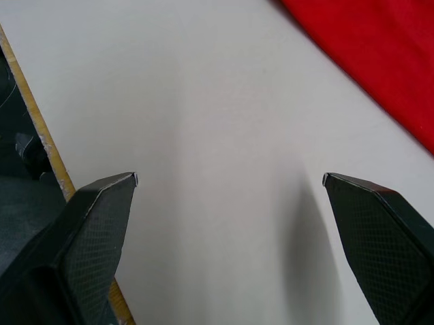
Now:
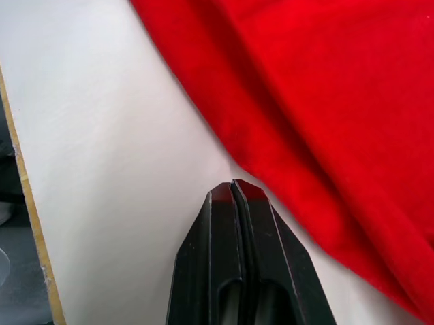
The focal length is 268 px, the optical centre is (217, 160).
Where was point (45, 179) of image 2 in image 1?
[43, 47]
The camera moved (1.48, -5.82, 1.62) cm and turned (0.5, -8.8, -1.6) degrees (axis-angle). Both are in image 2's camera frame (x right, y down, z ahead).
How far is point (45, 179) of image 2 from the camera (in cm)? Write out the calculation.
In image 1: (43, 47)
Lens distortion: small
Without the rotation = (43, 47) rotated by (-0.5, 8.8, 1.6) degrees = (100, 55)
Disparity in y = 55 - 179 = -124 px
Pixels from centre = 55 - 160 = -105 px
Depth = (focal length × move down - pixels from centre × move ahead) / disparity = (268 × (-5.82) - (-105) × 1.62) / (-124) = (-1559.76 - (-170.1)) / (-124) = -1389.66 / (-124) = 11.2 cm
